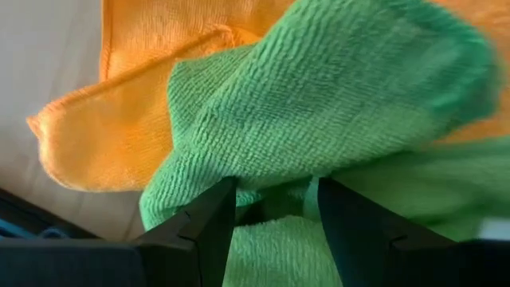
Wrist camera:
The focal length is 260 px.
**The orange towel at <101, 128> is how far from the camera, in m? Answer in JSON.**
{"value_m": 0.149}

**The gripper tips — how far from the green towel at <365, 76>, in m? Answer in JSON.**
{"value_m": 0.055}

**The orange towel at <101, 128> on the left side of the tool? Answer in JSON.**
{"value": true}

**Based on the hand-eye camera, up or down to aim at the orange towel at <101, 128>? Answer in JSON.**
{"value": "up"}

